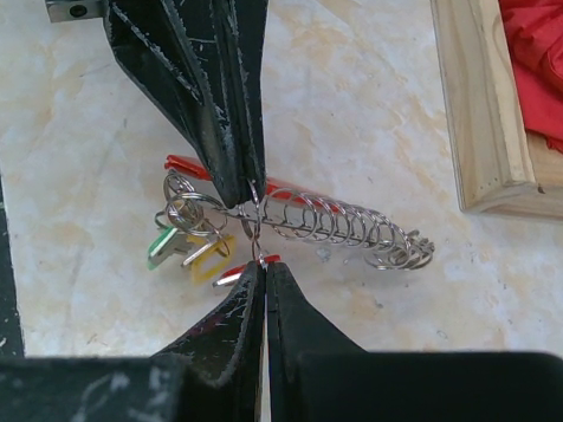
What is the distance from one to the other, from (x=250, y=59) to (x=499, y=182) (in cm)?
19.2

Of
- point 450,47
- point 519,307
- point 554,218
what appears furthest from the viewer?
point 450,47

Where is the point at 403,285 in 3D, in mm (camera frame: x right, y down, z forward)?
(74, 45, 280)

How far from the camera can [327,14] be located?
34.4cm

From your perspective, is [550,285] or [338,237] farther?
[550,285]

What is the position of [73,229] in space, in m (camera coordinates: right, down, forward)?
(-0.112, 0.010, 0.248)

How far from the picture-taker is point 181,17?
0.423 feet

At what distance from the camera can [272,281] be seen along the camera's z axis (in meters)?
0.12

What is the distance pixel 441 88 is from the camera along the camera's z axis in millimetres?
344

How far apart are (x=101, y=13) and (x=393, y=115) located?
21.1 centimetres

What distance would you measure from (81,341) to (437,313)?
0.655 feet

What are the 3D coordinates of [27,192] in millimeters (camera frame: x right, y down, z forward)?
(-138, -10, 250)

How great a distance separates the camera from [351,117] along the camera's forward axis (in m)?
0.32

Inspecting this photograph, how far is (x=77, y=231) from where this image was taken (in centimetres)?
24.8

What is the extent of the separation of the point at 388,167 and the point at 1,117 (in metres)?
0.24

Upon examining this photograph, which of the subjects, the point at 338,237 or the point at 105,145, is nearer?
the point at 338,237

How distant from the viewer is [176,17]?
0.13 meters

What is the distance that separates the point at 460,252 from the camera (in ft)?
0.98

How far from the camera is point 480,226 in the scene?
1.011 feet

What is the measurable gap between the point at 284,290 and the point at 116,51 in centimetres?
11.5

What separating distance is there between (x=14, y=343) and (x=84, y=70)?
0.16 m

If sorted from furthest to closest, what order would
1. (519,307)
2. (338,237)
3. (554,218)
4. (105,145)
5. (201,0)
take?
(554,218), (519,307), (105,145), (338,237), (201,0)

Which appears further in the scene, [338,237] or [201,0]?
[338,237]
